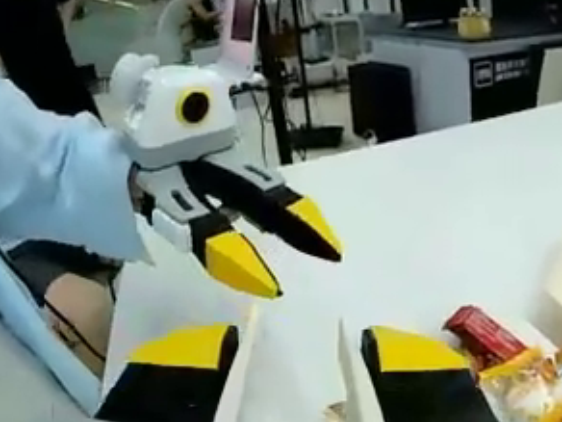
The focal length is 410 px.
Prompt: Tell me: the spot at pixel x=536, y=155 or the spot at pixel x=272, y=189, which is nearer the camera?
Response: The spot at pixel x=272, y=189.

Prompt: How far off is the spot at pixel x=378, y=164 from whoever took this picture? Roughly is fine.
Response: 26 in.

Prompt: Based on this photo, what's the distance between the spot at pixel x=272, y=189 and the spot at pixel x=378, y=164? Roughly is fine.
Response: 17 in.

Prompt: depth check: the spot at pixel x=518, y=226 vs the spot at pixel x=120, y=39, which is farther
Response: The spot at pixel x=120, y=39.

Prompt: What depth does the camera see the spot at pixel x=364, y=133 at? Roughly is fine.
Response: 117 in.

Prompt: Please verify whether the lens is less than 21 in from the spot at pixel x=308, y=168. Answer yes or no.
Response: No.

Prompt: Using depth, how far is the spot at pixel x=518, y=226 from the spot at pixel x=120, y=39? Roughly is fine.
Response: 189 in.

